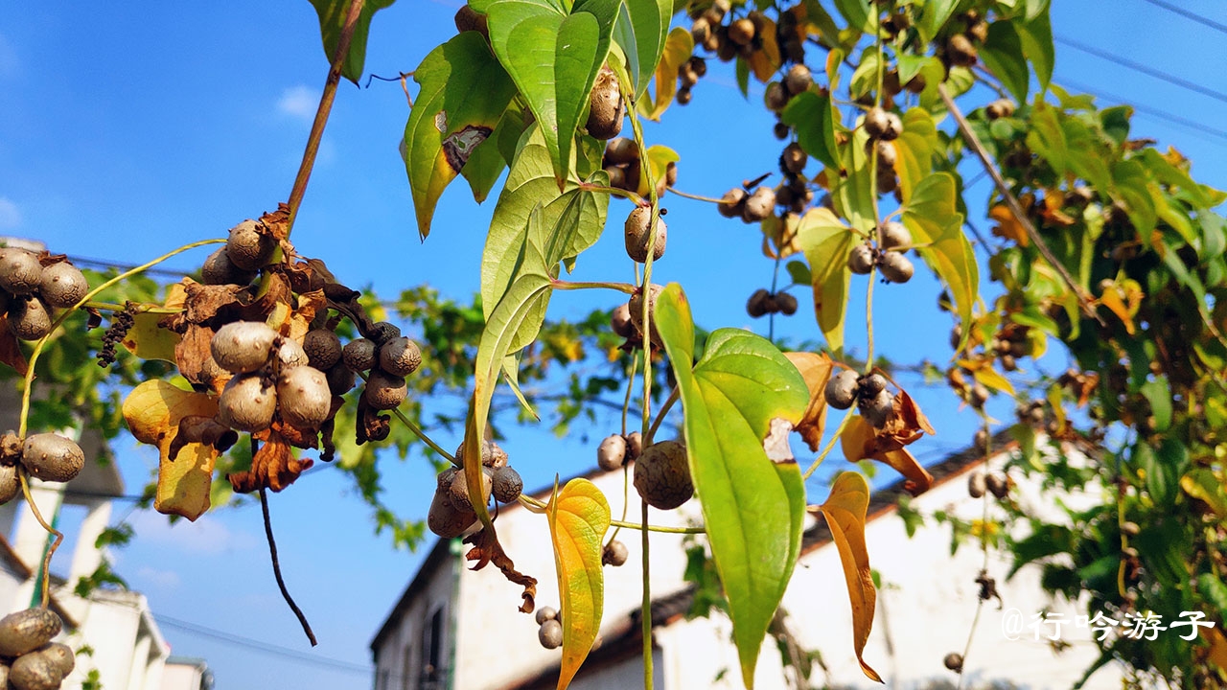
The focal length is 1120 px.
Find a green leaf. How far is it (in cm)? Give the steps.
Position in the image: (740, 464)
Edge pixels: (674, 284), (752, 685)
Apparent size = √((752 - 674)² + (685 - 284)²) = 409 px
Real size ≈ 8.4 cm
Distance from the camera = focal length · real size / apparent size = 1120 · 8.4 / 409 = 23.0 cm
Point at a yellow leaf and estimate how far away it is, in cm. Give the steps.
Position in the image: (853, 555)
Edge pixels: (845, 471), (870, 678)
Apparent size = √((870 - 845)² + (678 - 471)²) = 209 px
Real size ≈ 5.5 cm
Distance from the camera = focal length · real size / apparent size = 1120 · 5.5 / 209 = 29.5 cm
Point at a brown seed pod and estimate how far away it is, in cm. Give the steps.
Position in the image: (605, 107)
Edge pixels: (603, 140), (608, 65)
Apparent size = √((608 - 603)² + (140 - 65)²) = 75 px
Real size ≈ 1.9 cm
Distance from the camera = focal length · real size / apparent size = 1120 · 1.9 / 75 = 28.4 cm
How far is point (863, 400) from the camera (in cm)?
39.6
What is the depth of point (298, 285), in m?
0.269
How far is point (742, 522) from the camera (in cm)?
22.4
